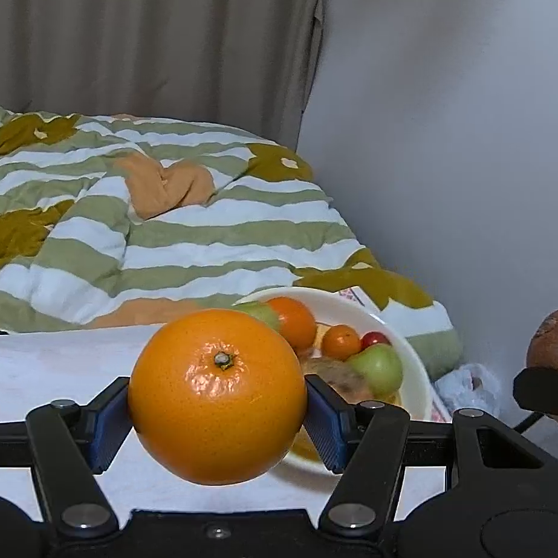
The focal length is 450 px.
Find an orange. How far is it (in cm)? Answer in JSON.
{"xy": [218, 392], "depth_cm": 12.0}
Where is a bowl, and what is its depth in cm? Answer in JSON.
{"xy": [329, 308], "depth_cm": 44.1}
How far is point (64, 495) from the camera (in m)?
0.07
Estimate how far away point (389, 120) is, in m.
1.01
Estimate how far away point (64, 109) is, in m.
1.32
